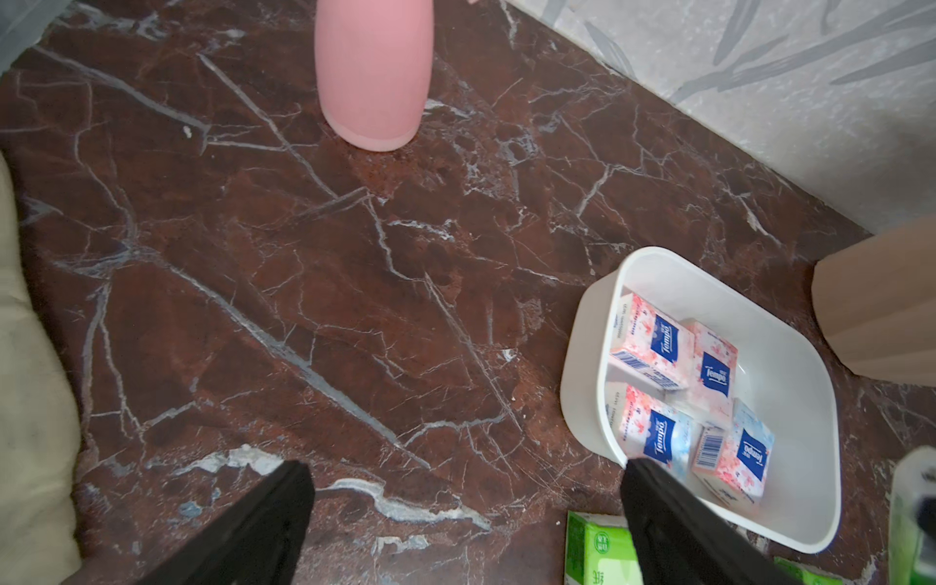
How should the jaws travel relative to themselves to get to the green packet located at <599, 545>? Answer in centimetres. Roughly is fine. 9 right, 16 down and 7 forward
Still short of the white storage box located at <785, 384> after the jaws advance 10 centimeters straight ahead? Reply YES or NO. YES
Is the white storage box leftward or rightward of the gripper? right
